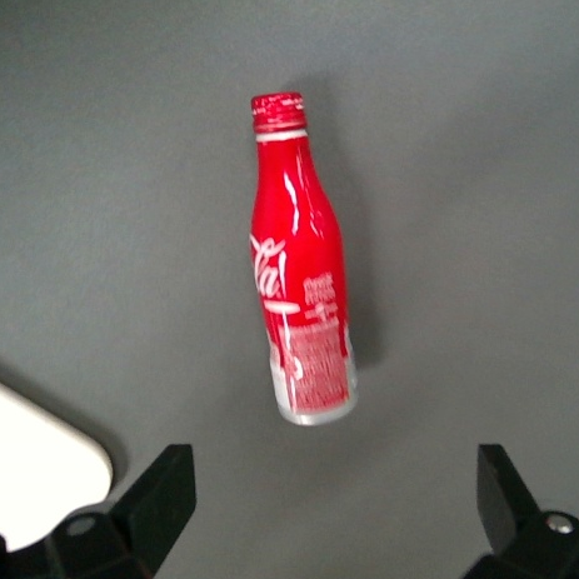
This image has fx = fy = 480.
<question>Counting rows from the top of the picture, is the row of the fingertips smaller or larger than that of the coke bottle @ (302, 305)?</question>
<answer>larger</answer>
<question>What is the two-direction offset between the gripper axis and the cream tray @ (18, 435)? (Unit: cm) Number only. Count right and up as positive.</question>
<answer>-22.3, -6.8</answer>
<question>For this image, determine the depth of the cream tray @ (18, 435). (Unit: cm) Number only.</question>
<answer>32.3</answer>
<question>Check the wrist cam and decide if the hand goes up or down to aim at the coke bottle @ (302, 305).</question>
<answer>up</answer>
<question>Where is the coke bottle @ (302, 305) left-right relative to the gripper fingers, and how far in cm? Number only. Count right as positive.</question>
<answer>-2.1</answer>
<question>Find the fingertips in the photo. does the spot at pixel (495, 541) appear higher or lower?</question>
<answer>lower</answer>
